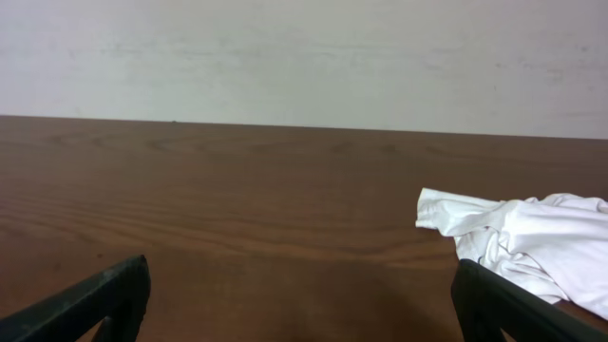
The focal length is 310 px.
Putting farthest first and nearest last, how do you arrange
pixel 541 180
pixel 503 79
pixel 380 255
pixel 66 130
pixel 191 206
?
1. pixel 66 130
2. pixel 503 79
3. pixel 541 180
4. pixel 191 206
5. pixel 380 255

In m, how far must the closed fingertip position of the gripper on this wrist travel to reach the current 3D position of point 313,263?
0.230

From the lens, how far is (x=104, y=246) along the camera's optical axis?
1.101 ft

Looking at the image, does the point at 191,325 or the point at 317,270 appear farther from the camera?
the point at 317,270

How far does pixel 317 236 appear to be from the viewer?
1.150 ft

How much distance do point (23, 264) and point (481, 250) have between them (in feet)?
1.526

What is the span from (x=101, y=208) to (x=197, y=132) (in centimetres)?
24.3

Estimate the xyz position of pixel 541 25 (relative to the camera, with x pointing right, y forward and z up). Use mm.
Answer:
(389, 493, 233)

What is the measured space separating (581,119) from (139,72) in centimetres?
83.5

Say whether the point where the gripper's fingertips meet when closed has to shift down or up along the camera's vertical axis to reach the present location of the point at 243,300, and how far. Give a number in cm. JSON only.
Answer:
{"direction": "down", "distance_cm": 8.4}

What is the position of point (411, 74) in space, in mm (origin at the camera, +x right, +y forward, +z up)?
(197, 548, 170)

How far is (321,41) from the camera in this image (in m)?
0.534

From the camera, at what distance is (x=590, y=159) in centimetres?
50.8

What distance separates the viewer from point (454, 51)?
0.524 meters

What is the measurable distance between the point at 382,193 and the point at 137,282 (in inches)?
14.59

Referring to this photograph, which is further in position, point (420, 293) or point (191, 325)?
point (420, 293)

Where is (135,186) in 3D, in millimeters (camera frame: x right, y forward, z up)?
(-236, 437, -24)

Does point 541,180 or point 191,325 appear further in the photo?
point 541,180

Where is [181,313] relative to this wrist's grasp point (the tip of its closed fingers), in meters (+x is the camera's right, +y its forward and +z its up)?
(-0.104, 0.173, -0.091)

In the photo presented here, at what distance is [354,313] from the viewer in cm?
26.8

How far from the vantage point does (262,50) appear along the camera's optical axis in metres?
0.552

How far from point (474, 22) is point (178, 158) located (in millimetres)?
536

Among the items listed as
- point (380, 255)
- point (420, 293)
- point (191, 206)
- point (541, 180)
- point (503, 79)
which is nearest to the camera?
point (420, 293)

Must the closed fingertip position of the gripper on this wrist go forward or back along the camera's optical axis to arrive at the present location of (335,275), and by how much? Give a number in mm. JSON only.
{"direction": "forward", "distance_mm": 208}

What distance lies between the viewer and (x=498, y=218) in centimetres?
31.8

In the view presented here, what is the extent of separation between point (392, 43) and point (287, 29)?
7.18 inches

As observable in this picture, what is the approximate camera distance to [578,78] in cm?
52.6
